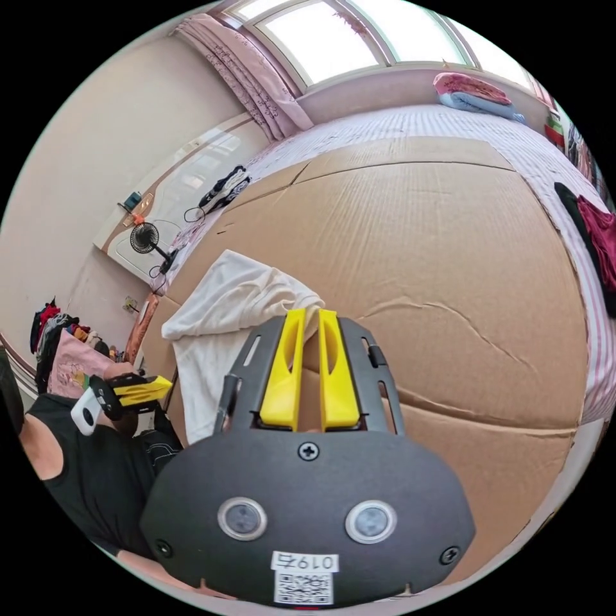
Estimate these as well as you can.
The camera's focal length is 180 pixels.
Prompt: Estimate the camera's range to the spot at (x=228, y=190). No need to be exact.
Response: The spot at (x=228, y=190) sits about 109 cm away.

